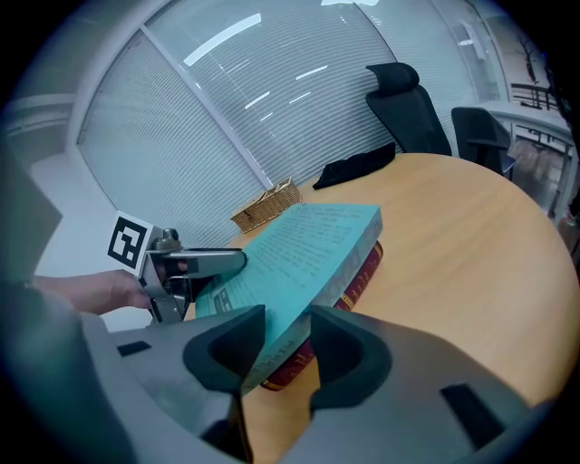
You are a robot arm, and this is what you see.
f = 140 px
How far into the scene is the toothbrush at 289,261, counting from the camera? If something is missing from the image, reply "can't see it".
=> can't see it
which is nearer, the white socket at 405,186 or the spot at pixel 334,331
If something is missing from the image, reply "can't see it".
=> can't see it
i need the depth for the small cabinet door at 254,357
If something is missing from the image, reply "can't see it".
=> can't see it
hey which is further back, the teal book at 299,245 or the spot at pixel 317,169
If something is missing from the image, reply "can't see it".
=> the spot at pixel 317,169
